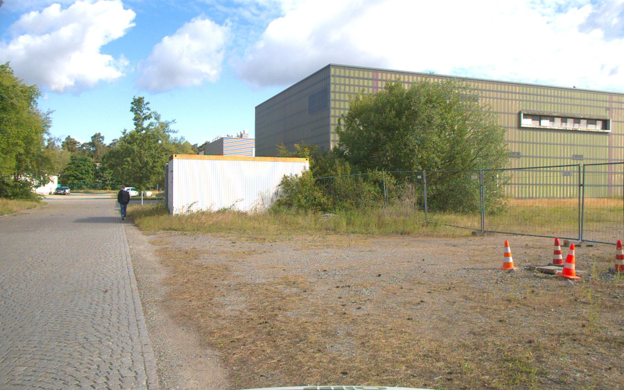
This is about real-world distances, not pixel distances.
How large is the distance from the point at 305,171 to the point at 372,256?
12.3 metres

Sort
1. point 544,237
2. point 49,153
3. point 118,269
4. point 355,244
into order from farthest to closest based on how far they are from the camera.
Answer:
1. point 49,153
2. point 544,237
3. point 355,244
4. point 118,269

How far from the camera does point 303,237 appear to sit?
1604 centimetres

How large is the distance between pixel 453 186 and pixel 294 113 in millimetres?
24356

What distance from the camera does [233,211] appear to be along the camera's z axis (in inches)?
889

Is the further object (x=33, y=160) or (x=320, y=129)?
(x=33, y=160)

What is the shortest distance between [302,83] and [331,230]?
29657 millimetres

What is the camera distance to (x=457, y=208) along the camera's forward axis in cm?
2376

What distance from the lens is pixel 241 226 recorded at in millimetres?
19134

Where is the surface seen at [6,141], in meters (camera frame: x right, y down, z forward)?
(-21.16, -3.27, 35.68)

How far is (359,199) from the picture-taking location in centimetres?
2322

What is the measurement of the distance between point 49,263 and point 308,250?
559 cm

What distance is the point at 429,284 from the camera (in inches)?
324

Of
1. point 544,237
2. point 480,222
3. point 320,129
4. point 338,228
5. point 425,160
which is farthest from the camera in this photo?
point 320,129

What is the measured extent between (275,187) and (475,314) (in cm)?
1786

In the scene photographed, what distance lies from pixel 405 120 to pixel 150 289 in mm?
19065

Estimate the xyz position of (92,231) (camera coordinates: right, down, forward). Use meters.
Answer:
(-7.77, 1.32, 18.17)

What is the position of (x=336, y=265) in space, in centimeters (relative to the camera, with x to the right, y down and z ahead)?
(38, 137, 1026)

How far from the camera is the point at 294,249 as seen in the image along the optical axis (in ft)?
43.0

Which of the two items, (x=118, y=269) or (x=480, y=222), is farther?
(x=480, y=222)

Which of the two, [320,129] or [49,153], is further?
[49,153]

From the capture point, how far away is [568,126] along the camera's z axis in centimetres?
4840

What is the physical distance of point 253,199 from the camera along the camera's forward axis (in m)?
23.3
